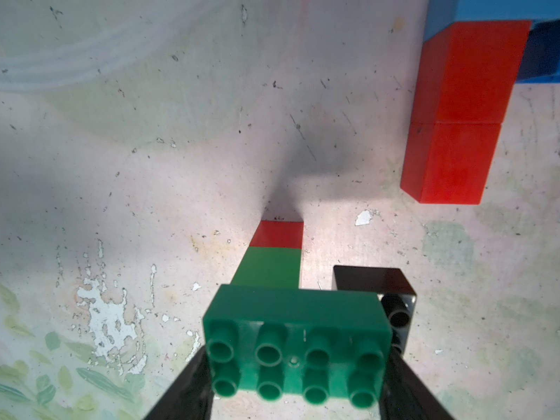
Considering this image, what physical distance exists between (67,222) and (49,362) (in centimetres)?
17.0

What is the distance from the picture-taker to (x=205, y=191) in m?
0.179

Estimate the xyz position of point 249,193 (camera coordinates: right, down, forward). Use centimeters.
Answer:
(-2.2, -1.1, 17.5)

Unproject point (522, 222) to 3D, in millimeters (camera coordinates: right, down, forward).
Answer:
(167, 8, 155)

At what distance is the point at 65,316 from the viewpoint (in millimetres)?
238

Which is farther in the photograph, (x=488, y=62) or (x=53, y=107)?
(x=53, y=107)

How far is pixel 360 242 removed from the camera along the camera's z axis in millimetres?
174

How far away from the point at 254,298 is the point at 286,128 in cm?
11.0

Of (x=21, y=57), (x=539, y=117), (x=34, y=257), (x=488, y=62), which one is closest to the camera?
(x=488, y=62)

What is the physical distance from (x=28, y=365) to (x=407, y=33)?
17.72 inches

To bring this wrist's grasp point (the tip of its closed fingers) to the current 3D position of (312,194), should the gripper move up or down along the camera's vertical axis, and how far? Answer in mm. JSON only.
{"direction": "up", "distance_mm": 64}

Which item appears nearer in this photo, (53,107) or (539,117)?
(539,117)

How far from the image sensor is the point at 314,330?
0.070 m

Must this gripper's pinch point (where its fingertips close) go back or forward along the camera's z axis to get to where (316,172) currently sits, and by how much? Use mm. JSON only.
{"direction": "forward", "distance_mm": 70}

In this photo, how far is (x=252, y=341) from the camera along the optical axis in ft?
0.245

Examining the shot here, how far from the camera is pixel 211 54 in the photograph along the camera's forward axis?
0.151 metres

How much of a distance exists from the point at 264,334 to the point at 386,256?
135 millimetres

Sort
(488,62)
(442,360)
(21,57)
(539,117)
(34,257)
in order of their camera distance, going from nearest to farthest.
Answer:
(488,62)
(539,117)
(21,57)
(442,360)
(34,257)

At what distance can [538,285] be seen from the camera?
16.7 centimetres

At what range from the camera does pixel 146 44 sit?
154mm

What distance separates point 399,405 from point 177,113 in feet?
0.601

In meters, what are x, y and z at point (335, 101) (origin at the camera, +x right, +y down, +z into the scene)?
(0.036, -0.063, 0.149)

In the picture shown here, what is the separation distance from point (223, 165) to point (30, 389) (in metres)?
0.350

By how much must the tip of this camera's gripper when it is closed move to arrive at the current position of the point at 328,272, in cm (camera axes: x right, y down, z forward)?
(3.5, -0.6, 9.2)

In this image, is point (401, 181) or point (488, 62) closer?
point (488, 62)

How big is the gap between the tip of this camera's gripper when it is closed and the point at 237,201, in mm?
109

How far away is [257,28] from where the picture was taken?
0.470 feet
